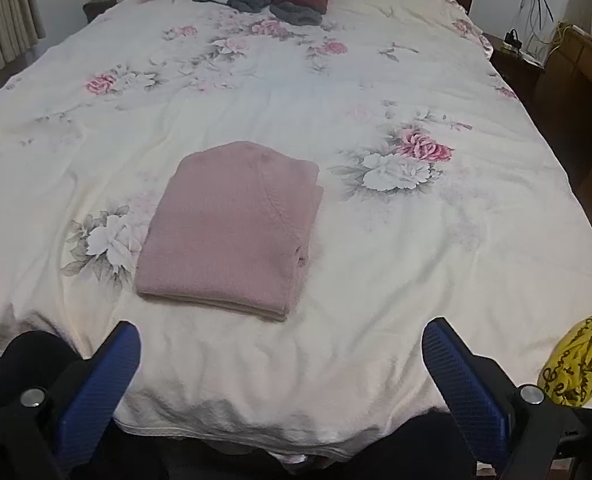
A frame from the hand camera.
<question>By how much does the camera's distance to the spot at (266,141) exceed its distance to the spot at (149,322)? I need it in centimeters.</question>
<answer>26.5</answer>
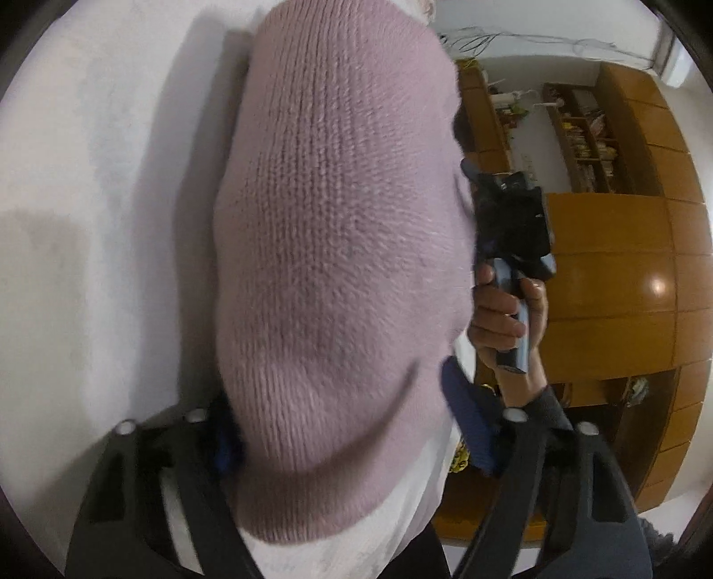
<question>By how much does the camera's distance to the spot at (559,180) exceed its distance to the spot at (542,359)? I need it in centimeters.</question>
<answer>36.1</answer>
